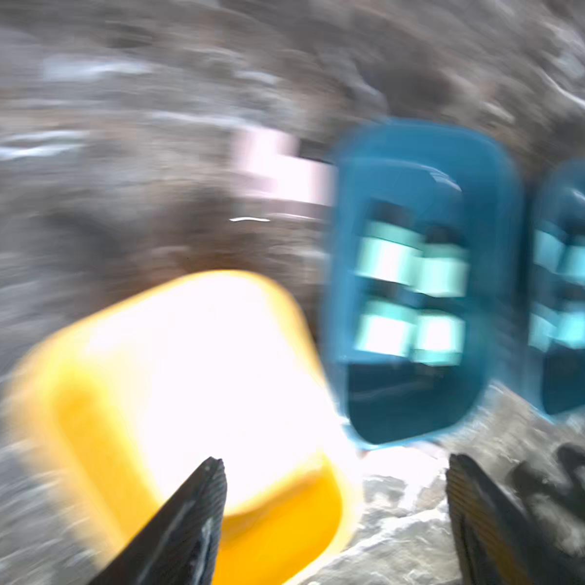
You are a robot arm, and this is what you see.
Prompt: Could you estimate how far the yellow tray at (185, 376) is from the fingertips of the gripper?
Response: 218 millimeters.

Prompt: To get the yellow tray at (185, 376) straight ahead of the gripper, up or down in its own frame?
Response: Down.

